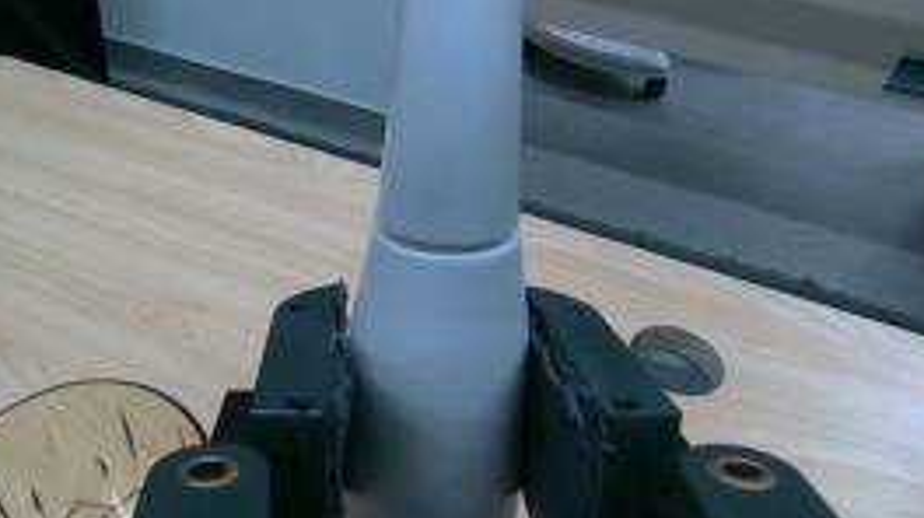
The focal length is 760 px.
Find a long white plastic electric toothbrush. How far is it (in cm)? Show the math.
Position in the image: (439, 334)
Endpoints: (360, 298), (524, 304)
Size in pixels = √((524 - 360)² + (304 - 298)²) = 164 px
Real size ≈ 1.9 cm
Distance from the camera = focal length × real size / size in pixels = 760 × 1.9 / 164 = 8.8 cm
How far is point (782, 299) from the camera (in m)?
0.444
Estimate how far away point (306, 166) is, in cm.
51.3
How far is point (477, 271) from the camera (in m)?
0.084
